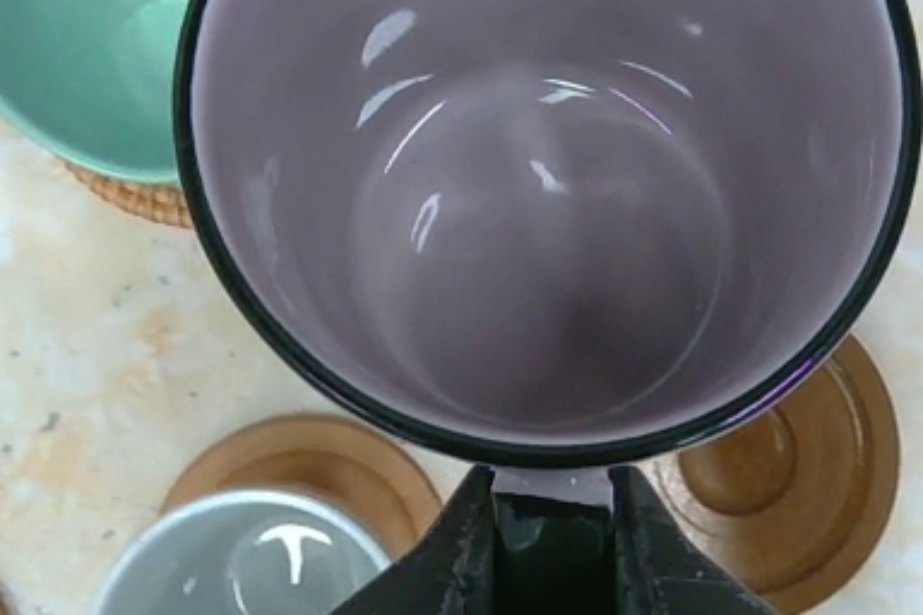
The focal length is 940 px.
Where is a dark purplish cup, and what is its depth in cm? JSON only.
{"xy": [551, 92], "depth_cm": 17.0}
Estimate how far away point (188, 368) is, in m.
0.29
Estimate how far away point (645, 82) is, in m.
0.17
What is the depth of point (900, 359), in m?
0.32
